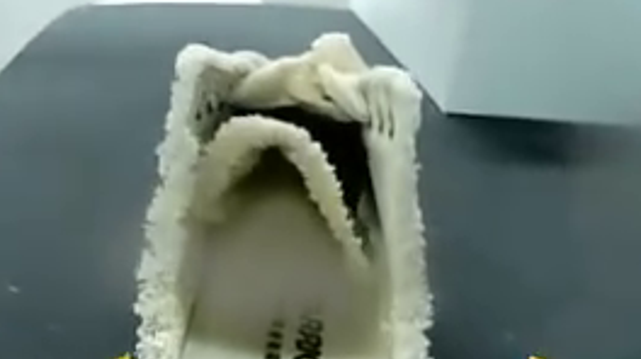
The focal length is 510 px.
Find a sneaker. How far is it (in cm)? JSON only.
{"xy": [280, 270], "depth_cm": 16.4}
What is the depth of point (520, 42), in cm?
38.1
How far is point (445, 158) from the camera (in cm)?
33.8
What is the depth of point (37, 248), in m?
0.213
